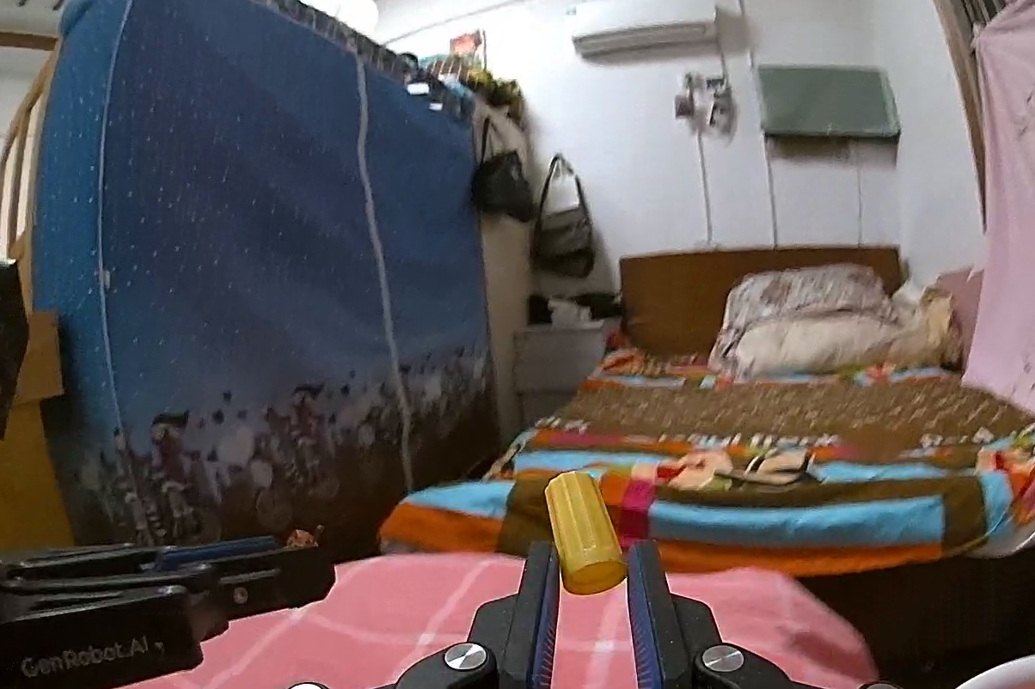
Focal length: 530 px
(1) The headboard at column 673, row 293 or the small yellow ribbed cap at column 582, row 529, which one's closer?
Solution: The small yellow ribbed cap
